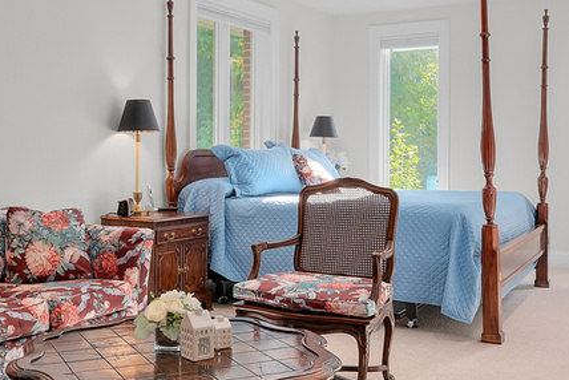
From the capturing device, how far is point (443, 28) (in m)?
7.71

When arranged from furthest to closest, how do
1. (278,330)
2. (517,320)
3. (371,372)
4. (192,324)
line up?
(517,320) → (371,372) → (278,330) → (192,324)

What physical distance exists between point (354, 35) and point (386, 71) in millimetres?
518

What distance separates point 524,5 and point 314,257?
451 cm

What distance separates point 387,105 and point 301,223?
437 centimetres

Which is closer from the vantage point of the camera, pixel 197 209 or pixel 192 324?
pixel 192 324

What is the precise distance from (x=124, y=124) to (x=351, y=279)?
1.89 m

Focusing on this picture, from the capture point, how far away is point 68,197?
15.1ft

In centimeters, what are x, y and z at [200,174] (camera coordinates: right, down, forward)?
(-62, -11, 541)

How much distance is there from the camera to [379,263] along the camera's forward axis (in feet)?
11.5

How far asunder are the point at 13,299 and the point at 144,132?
2.18m

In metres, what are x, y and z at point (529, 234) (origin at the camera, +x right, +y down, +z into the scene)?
(1.82, 0.32, 5.87)

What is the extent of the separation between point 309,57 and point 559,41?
7.70ft

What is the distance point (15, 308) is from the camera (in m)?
3.07

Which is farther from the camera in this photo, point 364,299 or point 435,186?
point 435,186

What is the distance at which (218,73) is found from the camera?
6194 mm

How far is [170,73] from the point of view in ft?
17.5

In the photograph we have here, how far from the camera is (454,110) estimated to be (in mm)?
7763

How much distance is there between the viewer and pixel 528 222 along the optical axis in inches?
237

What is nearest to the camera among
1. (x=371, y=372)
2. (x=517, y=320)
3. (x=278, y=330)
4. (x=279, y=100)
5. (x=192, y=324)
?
(x=192, y=324)

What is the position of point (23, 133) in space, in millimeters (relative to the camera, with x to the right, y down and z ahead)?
(-1516, -328, 4231)

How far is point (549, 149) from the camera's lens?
7.35 metres

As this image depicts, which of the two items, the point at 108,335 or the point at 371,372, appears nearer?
the point at 108,335
